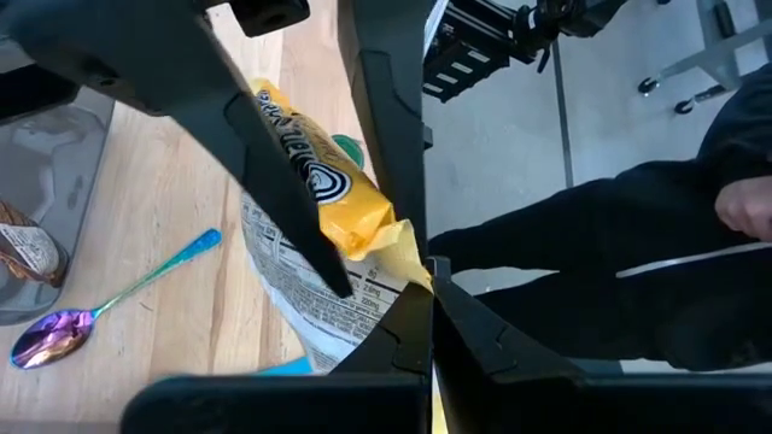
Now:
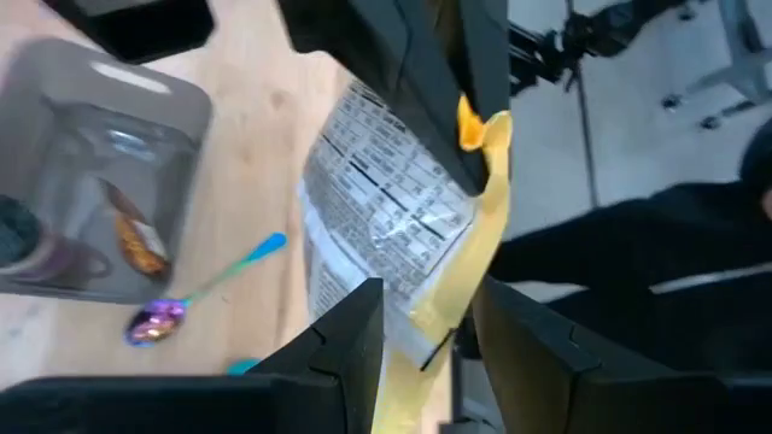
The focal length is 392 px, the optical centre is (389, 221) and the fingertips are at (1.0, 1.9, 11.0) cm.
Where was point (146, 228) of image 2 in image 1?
[23, 231]
